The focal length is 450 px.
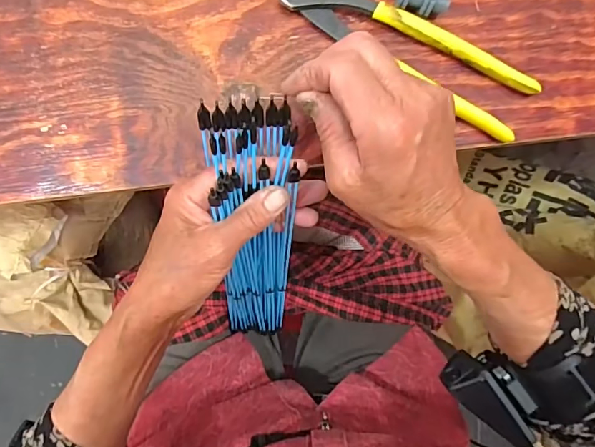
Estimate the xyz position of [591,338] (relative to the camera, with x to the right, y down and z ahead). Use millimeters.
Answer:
(174, 68, 294)

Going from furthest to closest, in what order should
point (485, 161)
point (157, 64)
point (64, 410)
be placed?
point (485, 161) → point (157, 64) → point (64, 410)

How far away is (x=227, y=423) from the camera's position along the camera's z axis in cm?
45.1

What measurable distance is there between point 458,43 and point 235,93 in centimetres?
17.0

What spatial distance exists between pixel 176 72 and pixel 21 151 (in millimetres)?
133

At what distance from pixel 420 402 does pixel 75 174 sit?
0.417m

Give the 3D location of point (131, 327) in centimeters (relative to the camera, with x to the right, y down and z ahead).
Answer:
(-11.0, 6.8, 29.3)

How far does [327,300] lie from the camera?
1.712ft

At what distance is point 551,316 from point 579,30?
231 millimetres

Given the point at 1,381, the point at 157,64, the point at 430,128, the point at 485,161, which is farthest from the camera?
the point at 1,381

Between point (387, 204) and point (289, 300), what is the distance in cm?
26.6

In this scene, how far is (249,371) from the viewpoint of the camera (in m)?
0.528

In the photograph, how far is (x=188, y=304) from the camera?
0.294 m

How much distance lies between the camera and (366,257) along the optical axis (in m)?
0.542

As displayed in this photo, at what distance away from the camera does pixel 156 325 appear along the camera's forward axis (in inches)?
11.75

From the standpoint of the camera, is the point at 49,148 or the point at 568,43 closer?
the point at 49,148

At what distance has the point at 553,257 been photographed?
2.030 feet

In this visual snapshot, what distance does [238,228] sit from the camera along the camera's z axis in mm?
294

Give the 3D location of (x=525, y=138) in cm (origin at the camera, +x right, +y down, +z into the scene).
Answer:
(17.3, -6.6, 36.2)

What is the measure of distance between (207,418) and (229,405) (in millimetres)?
27

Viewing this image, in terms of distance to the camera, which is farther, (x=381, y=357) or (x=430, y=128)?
(x=381, y=357)

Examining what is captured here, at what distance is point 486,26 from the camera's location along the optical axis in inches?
14.21

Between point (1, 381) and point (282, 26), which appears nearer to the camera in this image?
point (282, 26)
